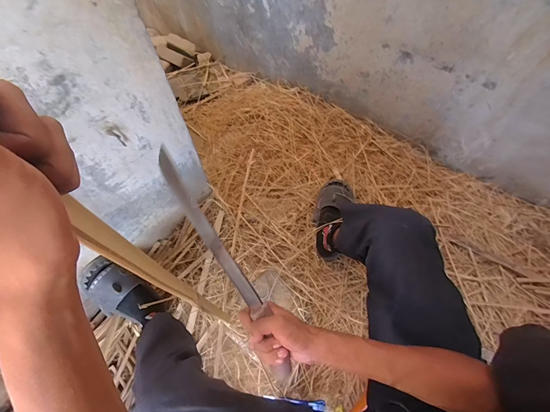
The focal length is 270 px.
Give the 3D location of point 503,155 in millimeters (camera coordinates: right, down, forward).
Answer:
(831, -184, 1009)

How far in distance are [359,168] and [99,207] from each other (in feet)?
2.91

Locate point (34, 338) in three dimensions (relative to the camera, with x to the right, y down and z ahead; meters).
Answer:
(-0.137, 0.076, 0.155)

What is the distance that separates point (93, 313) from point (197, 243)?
38.2 cm

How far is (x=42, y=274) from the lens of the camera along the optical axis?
15.0 cm

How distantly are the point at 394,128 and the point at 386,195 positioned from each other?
13.30 inches

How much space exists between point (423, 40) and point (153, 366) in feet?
3.67

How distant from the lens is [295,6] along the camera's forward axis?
1.05m

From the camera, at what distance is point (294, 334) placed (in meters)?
0.41

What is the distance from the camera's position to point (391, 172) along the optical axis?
1.11m

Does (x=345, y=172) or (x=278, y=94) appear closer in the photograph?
(x=345, y=172)

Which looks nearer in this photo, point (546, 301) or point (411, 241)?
point (411, 241)

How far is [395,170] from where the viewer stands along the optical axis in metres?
1.11

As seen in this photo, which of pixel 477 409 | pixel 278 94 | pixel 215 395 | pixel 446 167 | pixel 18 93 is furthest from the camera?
pixel 278 94

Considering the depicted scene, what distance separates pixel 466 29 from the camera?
770mm

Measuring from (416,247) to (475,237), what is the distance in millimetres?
730

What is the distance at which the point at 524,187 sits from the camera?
102.7 cm

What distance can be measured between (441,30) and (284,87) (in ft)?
2.29

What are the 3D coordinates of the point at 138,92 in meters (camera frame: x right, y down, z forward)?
(-0.313, -0.260, 0.625)

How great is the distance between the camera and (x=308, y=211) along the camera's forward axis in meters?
1.02

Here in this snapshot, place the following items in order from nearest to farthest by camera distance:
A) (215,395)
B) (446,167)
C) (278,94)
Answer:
(215,395) → (446,167) → (278,94)

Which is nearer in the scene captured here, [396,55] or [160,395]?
[160,395]

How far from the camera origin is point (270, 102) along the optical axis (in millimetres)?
1279
